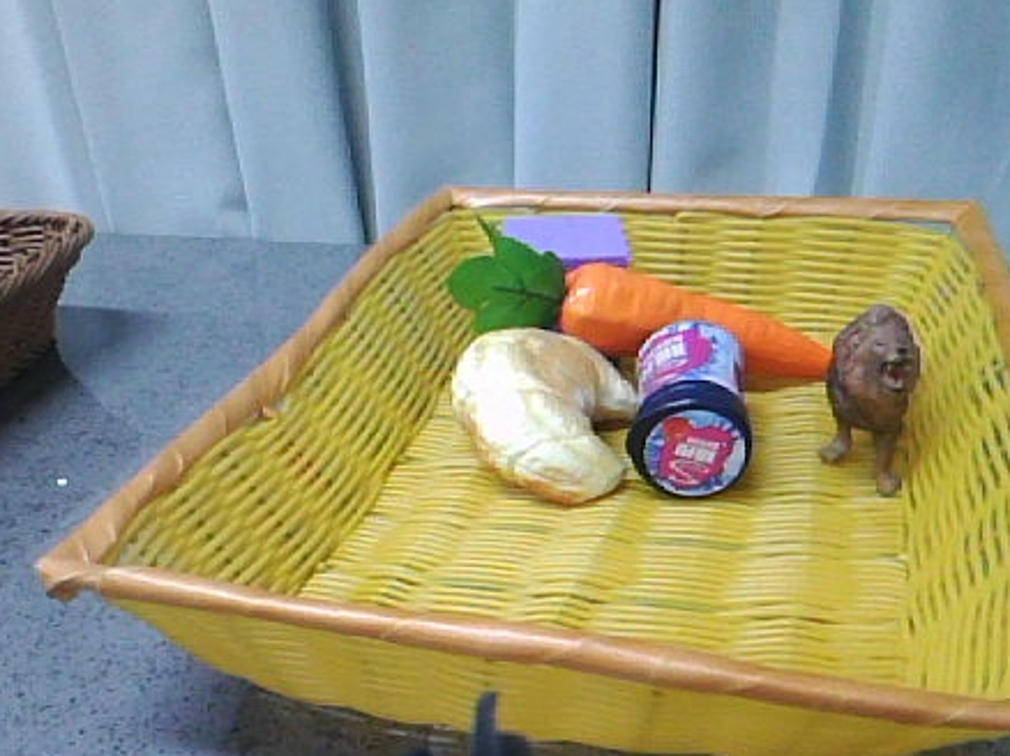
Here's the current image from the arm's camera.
object width the small jar at pixel 690,441: 42 mm.
range to the carrot: 513 mm.
depth at the small jar at pixel 690,441: 455 mm.
the yellow basket depth from viewpoint: 445 mm.
